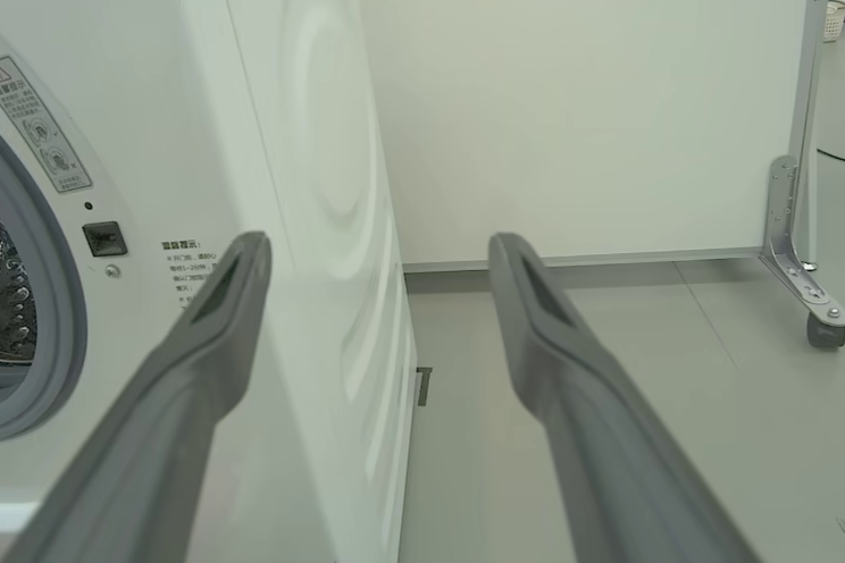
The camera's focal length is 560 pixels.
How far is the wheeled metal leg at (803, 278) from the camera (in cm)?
83.0
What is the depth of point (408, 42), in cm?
85.2
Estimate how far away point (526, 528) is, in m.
0.628
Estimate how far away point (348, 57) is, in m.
0.570
